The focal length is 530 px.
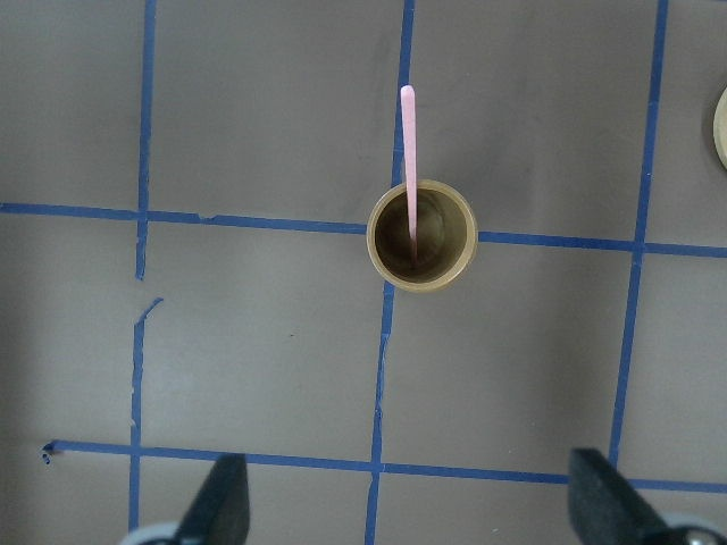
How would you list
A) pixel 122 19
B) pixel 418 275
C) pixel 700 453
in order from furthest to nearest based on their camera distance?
pixel 700 453, pixel 122 19, pixel 418 275

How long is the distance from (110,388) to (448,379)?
33.7cm

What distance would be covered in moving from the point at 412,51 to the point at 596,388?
37.2cm

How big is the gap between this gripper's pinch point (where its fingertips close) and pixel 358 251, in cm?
36.1

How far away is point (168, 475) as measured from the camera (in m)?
0.537

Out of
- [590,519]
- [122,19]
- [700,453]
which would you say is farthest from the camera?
[700,453]

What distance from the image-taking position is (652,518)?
11.1cm

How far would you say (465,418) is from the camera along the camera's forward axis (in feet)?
1.729

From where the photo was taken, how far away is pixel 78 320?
20.58 inches

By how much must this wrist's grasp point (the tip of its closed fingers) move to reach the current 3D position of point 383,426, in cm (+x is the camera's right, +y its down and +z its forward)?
(0.6, 9.6, 36.9)

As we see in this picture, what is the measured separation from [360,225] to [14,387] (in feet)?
1.267

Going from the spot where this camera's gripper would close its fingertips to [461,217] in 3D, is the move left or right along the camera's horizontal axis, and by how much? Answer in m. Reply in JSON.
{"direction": "right", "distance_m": 0.060}

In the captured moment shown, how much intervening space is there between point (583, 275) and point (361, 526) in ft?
1.102

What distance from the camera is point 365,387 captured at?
0.525m

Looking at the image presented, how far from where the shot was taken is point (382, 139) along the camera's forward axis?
1.643 feet

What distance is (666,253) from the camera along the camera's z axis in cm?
50.8

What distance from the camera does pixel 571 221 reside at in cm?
50.6

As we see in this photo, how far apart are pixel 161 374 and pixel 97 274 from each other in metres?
0.117

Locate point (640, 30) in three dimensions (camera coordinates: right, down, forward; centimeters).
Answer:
(25.4, -22.5, 48.7)

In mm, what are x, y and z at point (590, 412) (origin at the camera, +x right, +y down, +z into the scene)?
(223, 139, 525)

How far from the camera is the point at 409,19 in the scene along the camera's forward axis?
490 mm

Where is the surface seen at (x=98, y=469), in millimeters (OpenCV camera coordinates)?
(-273, 201, 538)

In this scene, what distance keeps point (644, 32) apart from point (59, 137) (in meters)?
0.560

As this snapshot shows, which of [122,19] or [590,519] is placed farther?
[122,19]

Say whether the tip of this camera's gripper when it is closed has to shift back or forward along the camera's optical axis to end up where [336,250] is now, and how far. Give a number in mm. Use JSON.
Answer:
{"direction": "forward", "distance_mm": 352}

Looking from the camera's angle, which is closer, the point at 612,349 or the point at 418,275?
the point at 418,275
